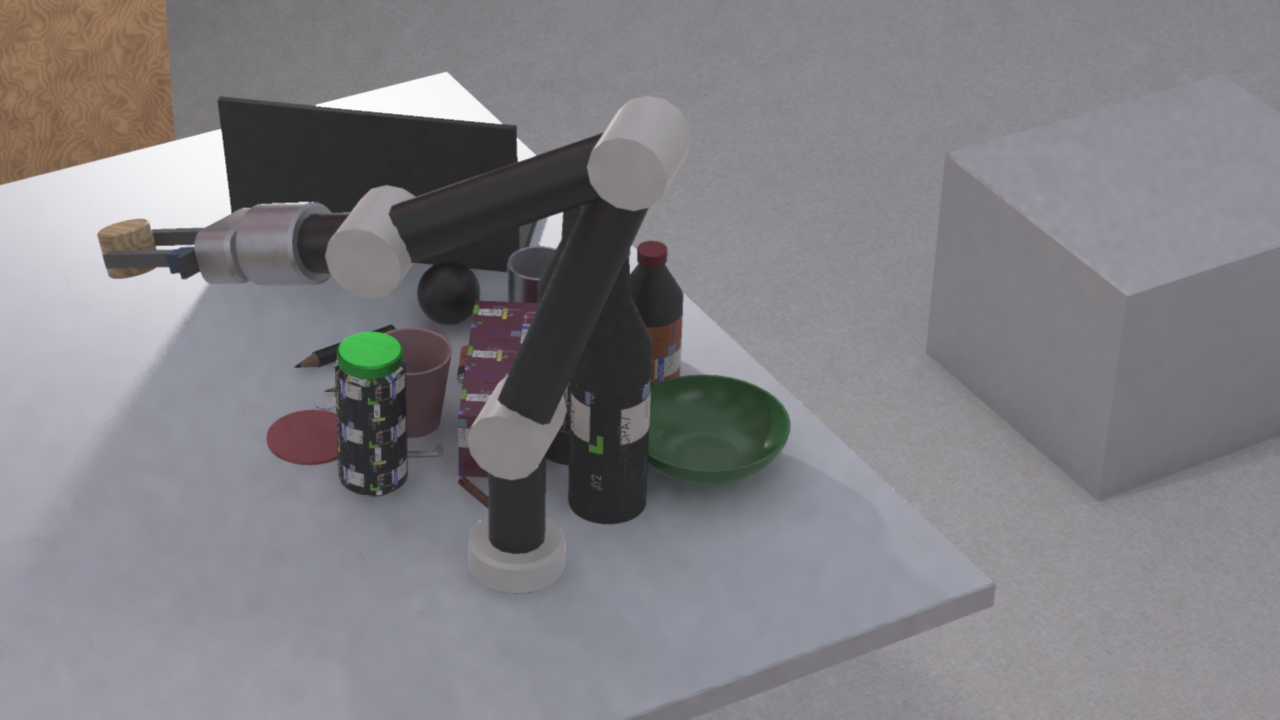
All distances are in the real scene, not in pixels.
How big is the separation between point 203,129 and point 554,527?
8.475 feet

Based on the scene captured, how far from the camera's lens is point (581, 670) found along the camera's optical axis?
8.849ft

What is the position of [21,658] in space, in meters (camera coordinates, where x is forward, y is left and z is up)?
(2.689, 0.554, -0.267)

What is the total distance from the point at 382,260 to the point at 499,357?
0.440m

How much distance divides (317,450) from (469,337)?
253 mm

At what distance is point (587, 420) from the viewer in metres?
2.814

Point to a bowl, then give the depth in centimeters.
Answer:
[714,429], 300.1 centimeters

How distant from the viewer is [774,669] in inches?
106.89

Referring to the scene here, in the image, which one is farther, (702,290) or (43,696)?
(702,290)

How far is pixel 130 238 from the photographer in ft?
8.947

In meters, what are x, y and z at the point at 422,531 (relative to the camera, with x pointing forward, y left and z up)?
(2.858, 0.207, -0.163)

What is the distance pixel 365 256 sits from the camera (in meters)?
2.553

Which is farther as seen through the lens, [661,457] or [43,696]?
[661,457]

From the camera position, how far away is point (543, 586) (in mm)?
2785

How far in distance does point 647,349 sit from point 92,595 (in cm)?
56.0

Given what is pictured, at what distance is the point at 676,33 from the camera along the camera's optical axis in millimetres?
5580

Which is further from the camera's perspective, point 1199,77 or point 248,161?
point 1199,77

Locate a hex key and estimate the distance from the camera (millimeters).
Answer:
(427,453), 2954 millimeters

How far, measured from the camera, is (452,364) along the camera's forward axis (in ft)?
10.141
